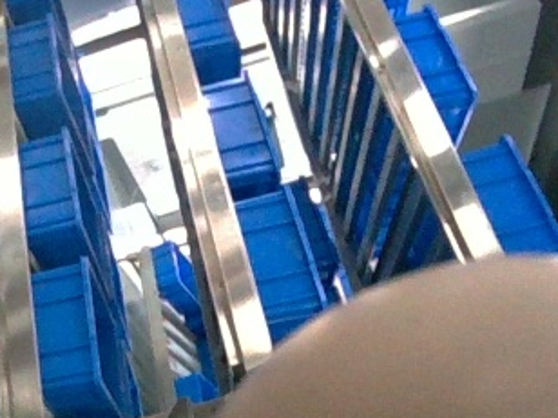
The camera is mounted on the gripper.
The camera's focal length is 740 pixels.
If I'm looking through this camera, how far away is point (11, 339) (meters)? Tell me briefly.
Its depth is about 1.62 meters.

Point (69, 216) and point (479, 339): which is further from the camera? Tell me briefly.
Point (69, 216), it's more distant.

Point (212, 163) — depth (meters)? Tell me briefly.
1.78 meters or so.

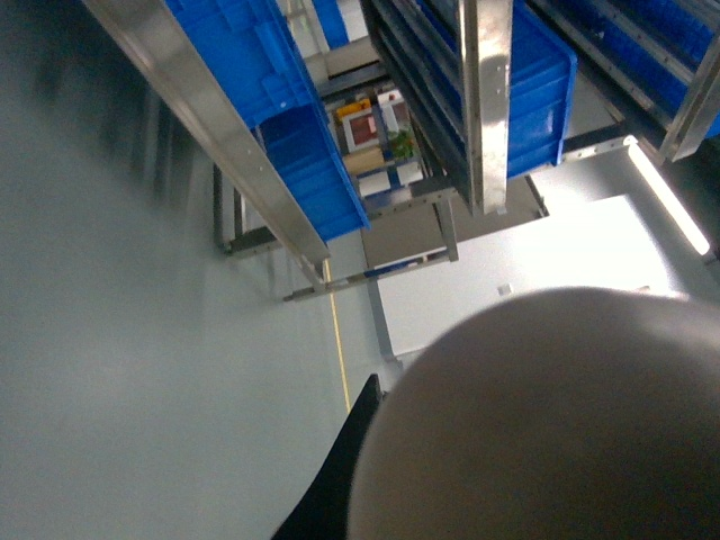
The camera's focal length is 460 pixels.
If I'm looking through this camera, how far away is point (484, 182) (meters)? Tell me briefly.
Its depth is about 1.16 meters.

Point (690, 77) and point (673, 387): which is further from the camera? Tell me briefly.
Point (690, 77), it's more distant.

Point (663, 118) — depth (meters)? Tell me briefly.
1.18 meters or so.

